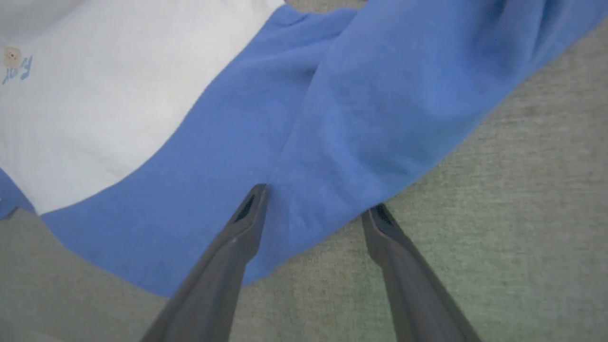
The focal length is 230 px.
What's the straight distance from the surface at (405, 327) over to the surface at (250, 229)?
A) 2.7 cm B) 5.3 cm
B
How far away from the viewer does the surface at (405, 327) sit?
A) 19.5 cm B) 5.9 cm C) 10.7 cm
B
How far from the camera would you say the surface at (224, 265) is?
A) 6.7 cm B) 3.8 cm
A
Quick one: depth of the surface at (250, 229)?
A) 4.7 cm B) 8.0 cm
B
